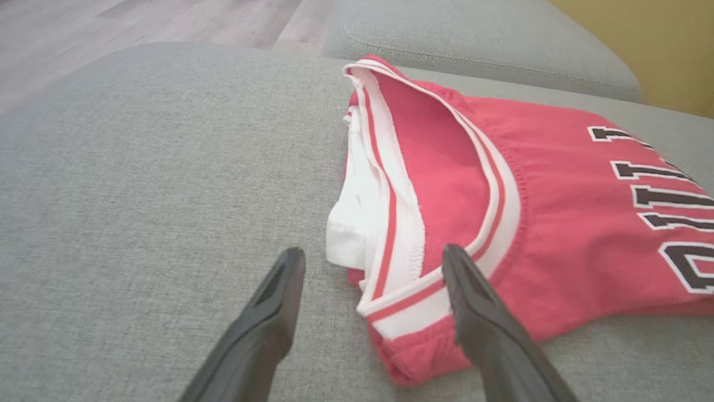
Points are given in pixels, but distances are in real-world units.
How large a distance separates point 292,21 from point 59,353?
5.767 ft

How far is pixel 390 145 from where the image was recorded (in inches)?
7.96

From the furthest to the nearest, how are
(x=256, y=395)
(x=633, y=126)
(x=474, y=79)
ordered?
(x=474, y=79), (x=633, y=126), (x=256, y=395)

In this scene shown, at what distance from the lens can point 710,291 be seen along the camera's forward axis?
0.137 metres

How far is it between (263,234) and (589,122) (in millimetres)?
203

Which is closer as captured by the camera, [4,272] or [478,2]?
[4,272]

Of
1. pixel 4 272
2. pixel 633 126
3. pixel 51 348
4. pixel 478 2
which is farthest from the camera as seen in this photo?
pixel 478 2

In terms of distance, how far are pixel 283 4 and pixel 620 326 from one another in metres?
2.013

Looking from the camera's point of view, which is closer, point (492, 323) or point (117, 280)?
point (492, 323)

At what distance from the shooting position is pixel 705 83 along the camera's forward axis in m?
0.524

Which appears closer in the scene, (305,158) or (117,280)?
(117,280)

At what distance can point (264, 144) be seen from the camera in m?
0.238

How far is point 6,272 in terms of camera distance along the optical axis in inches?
6.18

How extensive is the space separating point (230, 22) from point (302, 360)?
1694mm

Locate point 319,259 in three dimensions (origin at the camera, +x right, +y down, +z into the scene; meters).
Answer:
(-0.019, 0.029, 0.173)

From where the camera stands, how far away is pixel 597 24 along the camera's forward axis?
0.793m

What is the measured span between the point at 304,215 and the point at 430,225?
7.2cm

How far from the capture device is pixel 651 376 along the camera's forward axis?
0.142m

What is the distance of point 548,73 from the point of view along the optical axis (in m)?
0.556

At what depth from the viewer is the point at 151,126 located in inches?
9.77

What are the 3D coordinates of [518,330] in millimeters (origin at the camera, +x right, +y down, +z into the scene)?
(34, 28, 71)

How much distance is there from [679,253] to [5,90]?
1425mm

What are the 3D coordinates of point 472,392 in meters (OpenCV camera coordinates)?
(0.047, 0.078, 0.134)
